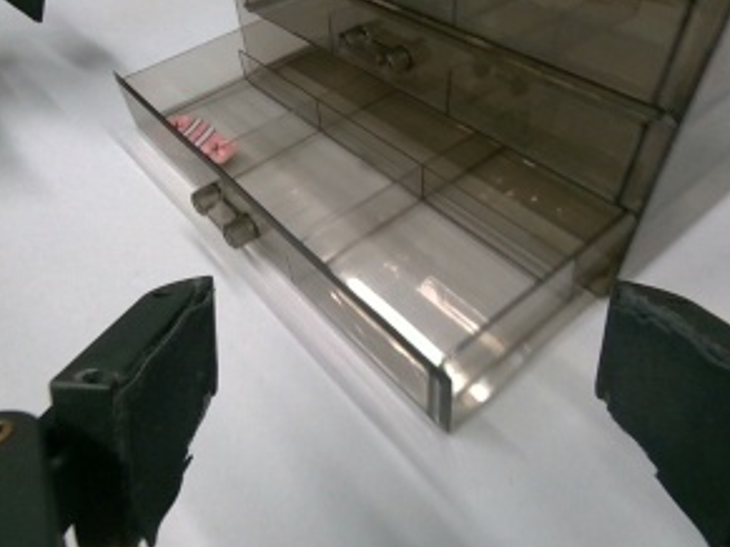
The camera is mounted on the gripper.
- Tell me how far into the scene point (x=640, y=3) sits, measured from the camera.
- 5.3 inches.
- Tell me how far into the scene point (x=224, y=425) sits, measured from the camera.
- 6.6 inches.
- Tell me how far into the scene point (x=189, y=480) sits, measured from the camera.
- 6.2 inches.
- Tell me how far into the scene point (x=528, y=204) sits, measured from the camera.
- 8.8 inches.
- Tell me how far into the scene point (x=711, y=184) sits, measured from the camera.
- 7.8 inches.
